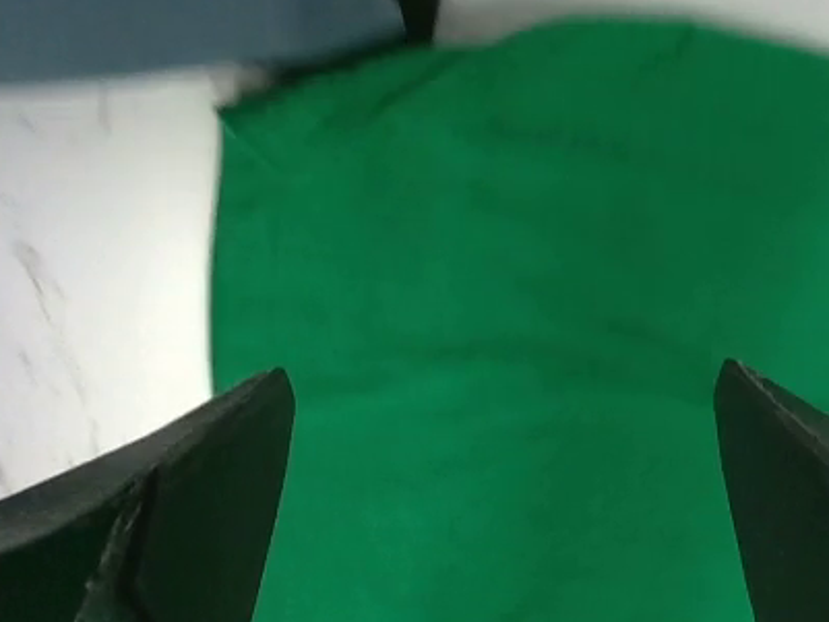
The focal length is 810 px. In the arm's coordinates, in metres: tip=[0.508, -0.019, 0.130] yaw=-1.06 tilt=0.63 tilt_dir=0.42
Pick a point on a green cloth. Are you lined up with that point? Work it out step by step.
Green cloth: pixel (505, 253)
Spot straight below the gripper: (481, 255)
Offset right in the picture ≈ 0.007 m
Offset up in the picture ≈ 0.001 m
Picture right, in the arm's axes = (cos(yaw), sin(yaw)) = (cos(-1.06), sin(-1.06)) = (0.489, -0.872)
Picture up, in the arm's axes = (-sin(yaw), cos(yaw)) = (0.872, 0.489)
Move = offset right * picture right + offset up * picture up = 0.007 * (0.489, -0.872) + 0.001 * (0.872, 0.489) = (0.004, -0.006) m
Goal = tip + move = (0.508, -0.019) + (0.004, -0.006) = (0.512, -0.025) m
Length of the move = sqrt(0.004^2 + (-0.006)^2) = 0.007 m
Lined up (within 0.02 m)? 0.007 < 0.02, so yes
